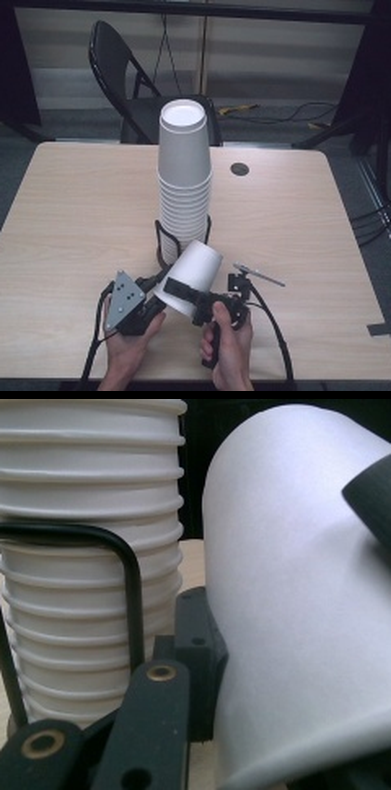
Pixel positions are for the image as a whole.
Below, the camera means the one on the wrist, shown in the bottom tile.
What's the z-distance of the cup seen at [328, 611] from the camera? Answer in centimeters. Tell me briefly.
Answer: Relative to the camera, the cup seen at [328, 611] sits at a depth of 6.5 centimeters.
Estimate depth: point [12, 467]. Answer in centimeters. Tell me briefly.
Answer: Looking through the camera, point [12, 467] is about 12.8 centimeters away.
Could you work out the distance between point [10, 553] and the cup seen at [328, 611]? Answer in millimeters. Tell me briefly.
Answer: Taking depth into account, point [10, 553] and the cup seen at [328, 611] are 126 millimeters apart.
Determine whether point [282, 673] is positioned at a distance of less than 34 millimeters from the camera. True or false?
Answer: false
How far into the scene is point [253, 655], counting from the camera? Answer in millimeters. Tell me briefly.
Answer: Relative to the camera, point [253, 655] sits at a depth of 74 millimeters.
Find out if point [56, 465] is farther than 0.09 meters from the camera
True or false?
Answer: true
